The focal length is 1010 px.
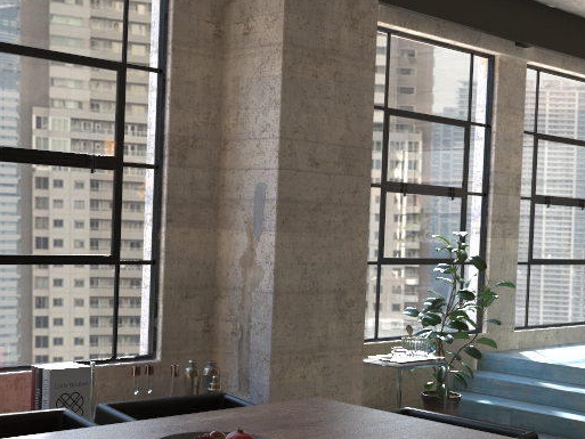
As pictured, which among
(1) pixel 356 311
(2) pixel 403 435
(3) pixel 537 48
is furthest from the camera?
(3) pixel 537 48

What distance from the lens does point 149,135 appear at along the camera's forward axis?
658 cm

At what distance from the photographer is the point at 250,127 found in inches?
264

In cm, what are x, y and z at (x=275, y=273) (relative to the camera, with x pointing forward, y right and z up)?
(651, -11, -35)

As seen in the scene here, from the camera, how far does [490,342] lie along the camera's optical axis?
7.78 m

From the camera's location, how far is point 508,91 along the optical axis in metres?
9.35

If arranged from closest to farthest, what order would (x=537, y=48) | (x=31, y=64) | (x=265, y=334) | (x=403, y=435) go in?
(x=403, y=435) → (x=31, y=64) → (x=265, y=334) → (x=537, y=48)

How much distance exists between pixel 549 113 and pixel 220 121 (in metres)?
4.32

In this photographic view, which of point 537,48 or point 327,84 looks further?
point 537,48

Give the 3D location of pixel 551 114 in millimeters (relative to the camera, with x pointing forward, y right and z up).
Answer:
(10022, 2544, 1028)

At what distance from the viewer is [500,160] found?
30.5 feet

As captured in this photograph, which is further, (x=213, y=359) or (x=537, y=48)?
(x=537, y=48)

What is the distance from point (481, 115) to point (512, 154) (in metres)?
0.53

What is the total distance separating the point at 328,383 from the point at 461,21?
338 centimetres

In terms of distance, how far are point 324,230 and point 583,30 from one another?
4403 millimetres

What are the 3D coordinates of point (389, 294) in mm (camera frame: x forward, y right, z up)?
(8337, 800, -622)

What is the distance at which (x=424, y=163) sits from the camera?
863cm

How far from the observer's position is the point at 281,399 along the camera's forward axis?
21.6 feet

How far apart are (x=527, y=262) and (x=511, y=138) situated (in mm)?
1246

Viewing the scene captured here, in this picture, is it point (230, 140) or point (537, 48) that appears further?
point (537, 48)

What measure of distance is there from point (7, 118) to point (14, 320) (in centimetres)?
118

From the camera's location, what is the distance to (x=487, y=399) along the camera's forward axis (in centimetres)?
840

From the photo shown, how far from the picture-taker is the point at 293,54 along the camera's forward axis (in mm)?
6582
